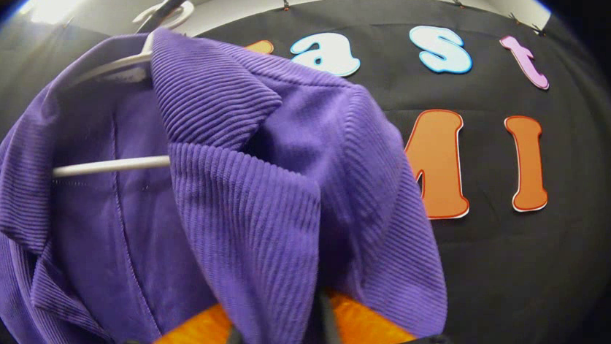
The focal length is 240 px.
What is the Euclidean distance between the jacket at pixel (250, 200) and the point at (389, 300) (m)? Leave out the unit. 0.109
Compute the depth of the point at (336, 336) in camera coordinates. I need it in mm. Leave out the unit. 73
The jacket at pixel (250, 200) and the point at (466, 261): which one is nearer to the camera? jacket at pixel (250, 200)
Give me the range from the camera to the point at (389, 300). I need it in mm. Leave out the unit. 117
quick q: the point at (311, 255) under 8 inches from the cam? Yes.
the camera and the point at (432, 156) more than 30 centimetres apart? Yes.
